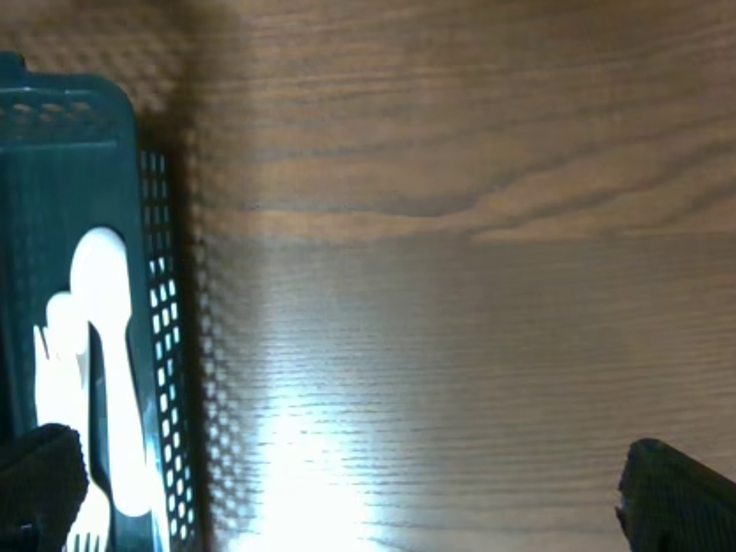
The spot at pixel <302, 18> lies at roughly 11.3 in from the camera.
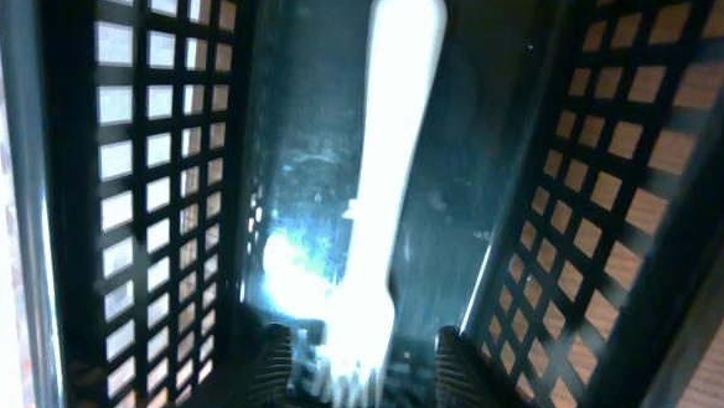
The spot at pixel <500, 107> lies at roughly 5.5 in from the camera.
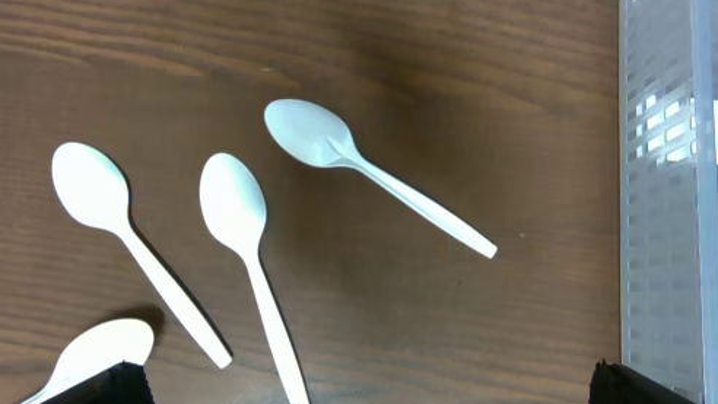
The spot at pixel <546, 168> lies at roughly 12.0 in from the camera.
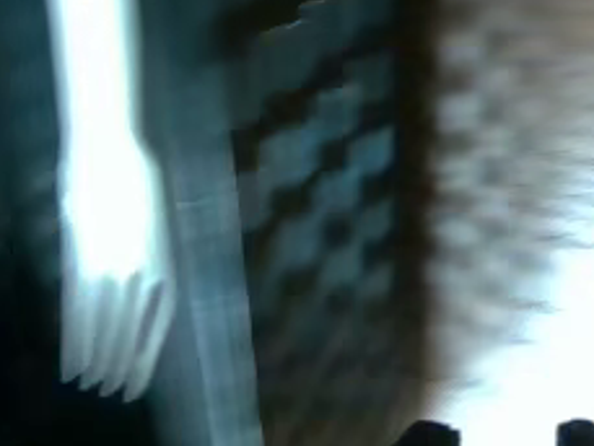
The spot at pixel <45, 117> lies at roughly 7.2 in from the camera.
